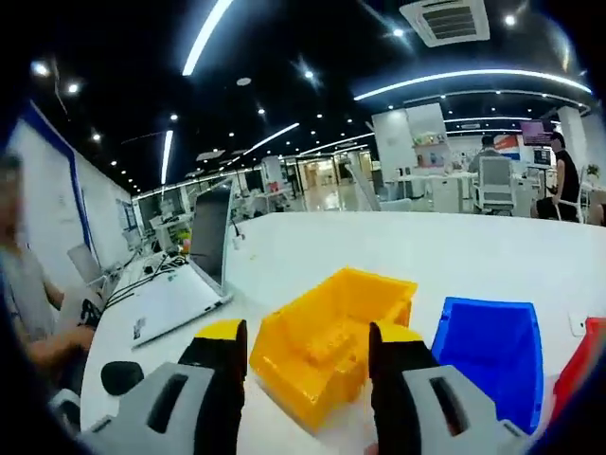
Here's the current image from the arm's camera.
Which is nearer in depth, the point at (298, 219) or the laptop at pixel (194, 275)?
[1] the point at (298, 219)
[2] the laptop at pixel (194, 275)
[2] the laptop at pixel (194, 275)
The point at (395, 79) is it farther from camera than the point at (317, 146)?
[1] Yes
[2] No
[2] No
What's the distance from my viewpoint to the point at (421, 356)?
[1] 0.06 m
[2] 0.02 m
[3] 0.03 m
[1] 0.06 m
